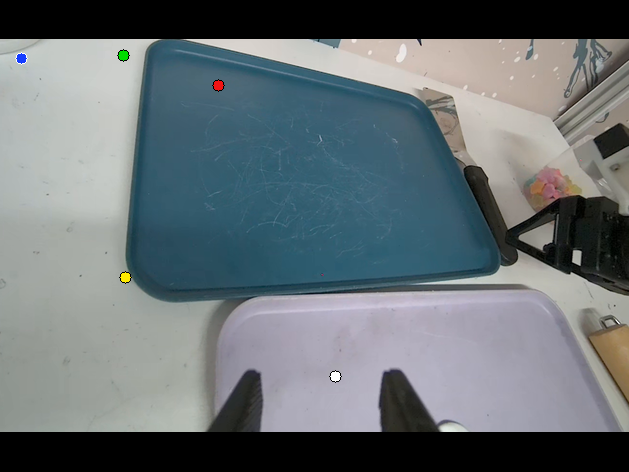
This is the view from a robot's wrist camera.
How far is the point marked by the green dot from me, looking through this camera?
roughly 31.3 centimetres
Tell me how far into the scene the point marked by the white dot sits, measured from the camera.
roughly 25.4 centimetres
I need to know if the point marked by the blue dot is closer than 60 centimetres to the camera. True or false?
true
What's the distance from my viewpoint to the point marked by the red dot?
roughly 33.6 centimetres
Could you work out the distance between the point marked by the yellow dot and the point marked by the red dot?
roughly 20.7 centimetres
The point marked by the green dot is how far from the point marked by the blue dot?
roughly 7.9 centimetres
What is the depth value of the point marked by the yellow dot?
roughly 23.1 centimetres
